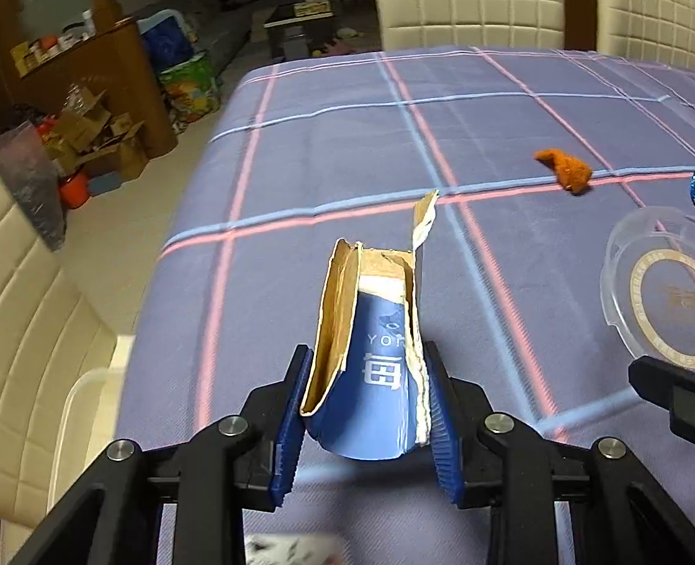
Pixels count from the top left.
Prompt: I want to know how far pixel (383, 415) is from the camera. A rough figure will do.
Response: 10 cm.

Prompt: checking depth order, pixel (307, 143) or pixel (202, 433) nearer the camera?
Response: Pixel (202, 433).

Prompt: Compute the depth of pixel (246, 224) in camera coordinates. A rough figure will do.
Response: 26 cm.

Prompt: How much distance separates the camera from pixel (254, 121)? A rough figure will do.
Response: 37 cm.

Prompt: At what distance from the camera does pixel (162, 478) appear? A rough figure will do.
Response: 7 cm.

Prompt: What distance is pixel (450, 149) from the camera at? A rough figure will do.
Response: 29 cm.

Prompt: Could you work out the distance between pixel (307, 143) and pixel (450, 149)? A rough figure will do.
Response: 13 cm.

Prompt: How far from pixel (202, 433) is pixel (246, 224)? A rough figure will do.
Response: 20 cm.

